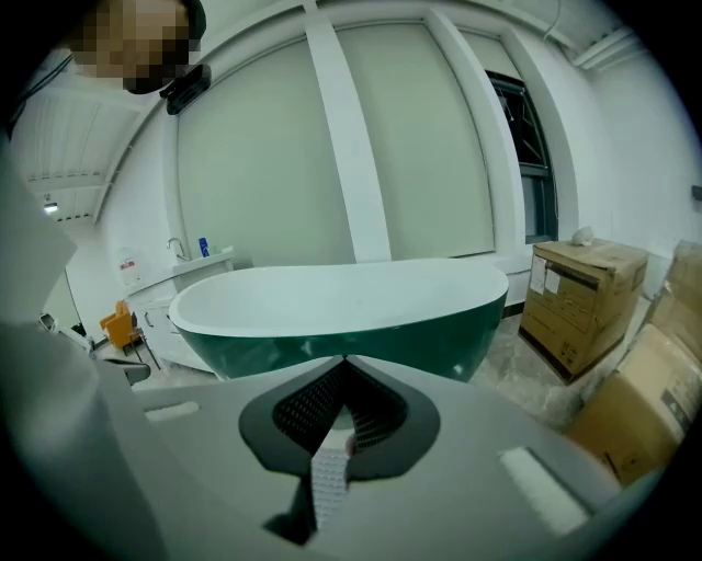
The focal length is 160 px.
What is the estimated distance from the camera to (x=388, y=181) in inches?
33.33

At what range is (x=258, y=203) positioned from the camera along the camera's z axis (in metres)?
0.98

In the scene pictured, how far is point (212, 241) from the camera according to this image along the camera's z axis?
43.18 inches

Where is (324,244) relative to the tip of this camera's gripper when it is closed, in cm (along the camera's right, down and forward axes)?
(-16.9, -26.8, 94.0)

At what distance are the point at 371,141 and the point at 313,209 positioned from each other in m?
0.53

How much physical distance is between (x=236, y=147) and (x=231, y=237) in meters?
0.66

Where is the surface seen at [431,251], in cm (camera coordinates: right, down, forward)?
(50.1, -16.8, 96.9)

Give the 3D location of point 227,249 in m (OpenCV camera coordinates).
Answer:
(-0.920, -0.216, 1.056)

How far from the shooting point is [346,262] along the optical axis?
107.6cm

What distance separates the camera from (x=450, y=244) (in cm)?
94.2

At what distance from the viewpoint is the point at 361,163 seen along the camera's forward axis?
737 millimetres

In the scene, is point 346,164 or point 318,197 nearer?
point 346,164

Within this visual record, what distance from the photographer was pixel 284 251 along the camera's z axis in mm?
1082

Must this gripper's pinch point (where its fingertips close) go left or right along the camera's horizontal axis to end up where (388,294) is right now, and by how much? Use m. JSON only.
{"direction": "right", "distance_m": 0.211}

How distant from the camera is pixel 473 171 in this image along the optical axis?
2.490 feet

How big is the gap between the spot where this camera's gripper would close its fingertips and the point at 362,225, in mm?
815

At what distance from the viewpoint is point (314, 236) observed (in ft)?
3.38

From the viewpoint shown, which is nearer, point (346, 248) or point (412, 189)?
point (412, 189)

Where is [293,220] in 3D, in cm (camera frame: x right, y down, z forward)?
(-37.5, -37.2, 100.6)

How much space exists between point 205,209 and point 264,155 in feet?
2.19

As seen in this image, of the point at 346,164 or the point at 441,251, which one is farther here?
the point at 441,251

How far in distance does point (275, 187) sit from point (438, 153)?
1010 millimetres

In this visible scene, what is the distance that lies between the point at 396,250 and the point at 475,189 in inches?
25.05

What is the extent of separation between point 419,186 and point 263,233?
3.417ft
